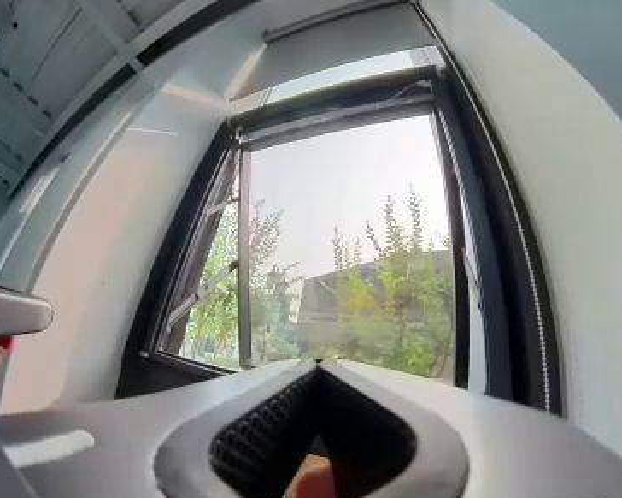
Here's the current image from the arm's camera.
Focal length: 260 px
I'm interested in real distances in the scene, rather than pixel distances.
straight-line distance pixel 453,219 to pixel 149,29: 197.4 cm
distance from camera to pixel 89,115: 176.5 cm
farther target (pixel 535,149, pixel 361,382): pixel 535,149
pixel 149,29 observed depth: 117.5 cm
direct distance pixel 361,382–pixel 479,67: 58.7 cm
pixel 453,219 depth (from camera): 60.6 cm
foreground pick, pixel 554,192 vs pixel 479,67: pixel 554,192
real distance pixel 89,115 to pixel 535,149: 292.9 cm
